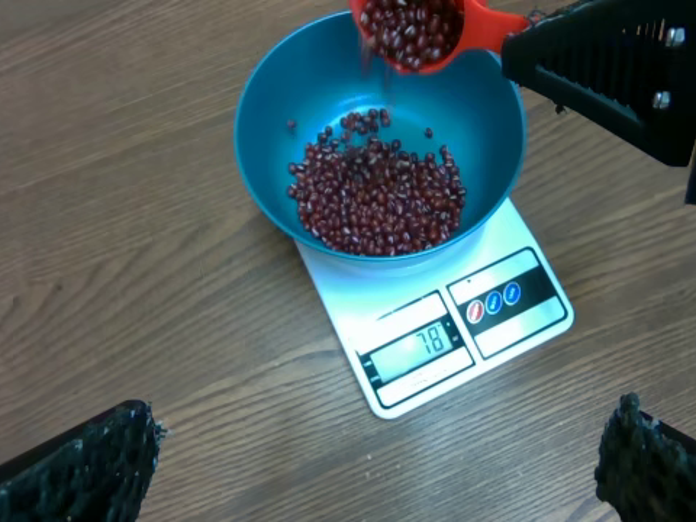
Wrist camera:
Operator: is there a scoop here
Robot: yep
Operator: Where in the image can you see the scale?
Robot: (500,350)
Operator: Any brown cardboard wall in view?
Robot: nope
Operator: the point at (528,58) further than 12 centimeters from cam
Robot: yep
